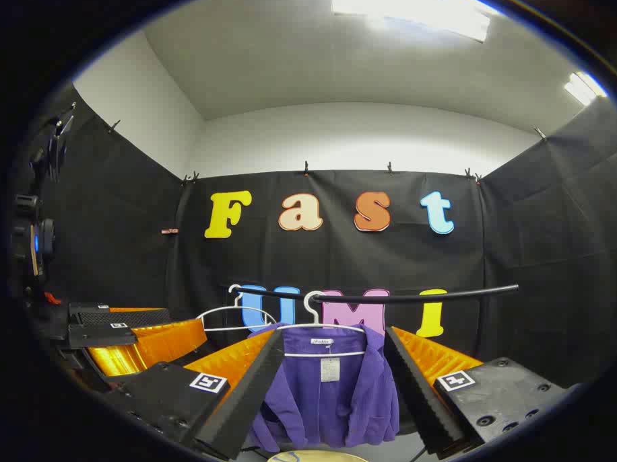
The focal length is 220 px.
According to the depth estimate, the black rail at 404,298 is 34.3 cm from the camera.
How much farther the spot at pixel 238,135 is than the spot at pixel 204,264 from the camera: 82.3 cm.
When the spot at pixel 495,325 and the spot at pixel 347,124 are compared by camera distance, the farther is the spot at pixel 347,124.
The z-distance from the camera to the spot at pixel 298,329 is 46.9 cm.
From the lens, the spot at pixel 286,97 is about 189.4 cm away.
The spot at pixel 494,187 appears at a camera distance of 91.8 cm.
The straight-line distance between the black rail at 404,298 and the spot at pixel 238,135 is 219.2 cm.
